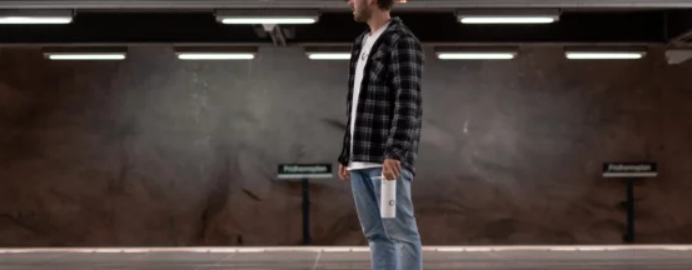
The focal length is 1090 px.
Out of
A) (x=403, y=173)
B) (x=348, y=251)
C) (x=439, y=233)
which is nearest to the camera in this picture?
(x=403, y=173)

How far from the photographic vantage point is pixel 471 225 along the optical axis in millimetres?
23748

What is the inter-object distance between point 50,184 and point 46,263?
10.2 metres

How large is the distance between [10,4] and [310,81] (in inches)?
362

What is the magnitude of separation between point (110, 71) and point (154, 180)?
8.43 feet

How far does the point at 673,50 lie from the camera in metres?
22.7

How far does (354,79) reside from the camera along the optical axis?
236 inches

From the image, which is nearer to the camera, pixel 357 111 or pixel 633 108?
pixel 357 111

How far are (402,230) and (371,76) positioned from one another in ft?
2.76

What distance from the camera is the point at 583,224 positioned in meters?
23.8

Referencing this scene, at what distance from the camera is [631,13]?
20.6 meters

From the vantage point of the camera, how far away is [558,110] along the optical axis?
2388 centimetres

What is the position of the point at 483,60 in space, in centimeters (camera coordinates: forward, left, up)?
(2406, -304, 164)

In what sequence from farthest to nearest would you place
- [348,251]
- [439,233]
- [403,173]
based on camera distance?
[439,233] > [348,251] > [403,173]

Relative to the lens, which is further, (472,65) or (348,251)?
(472,65)

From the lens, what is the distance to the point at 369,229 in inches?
235

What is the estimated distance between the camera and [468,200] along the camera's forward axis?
23808 mm

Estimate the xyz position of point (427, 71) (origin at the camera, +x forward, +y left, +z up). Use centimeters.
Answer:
(2368, -177, 137)

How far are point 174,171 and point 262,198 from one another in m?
1.98

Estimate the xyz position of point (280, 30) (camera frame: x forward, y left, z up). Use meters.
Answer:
(20.35, 1.20, 1.94)

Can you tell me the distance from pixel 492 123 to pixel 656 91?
3.69 m

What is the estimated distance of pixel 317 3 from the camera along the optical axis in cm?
1526

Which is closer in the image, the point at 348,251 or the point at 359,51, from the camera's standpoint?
the point at 359,51
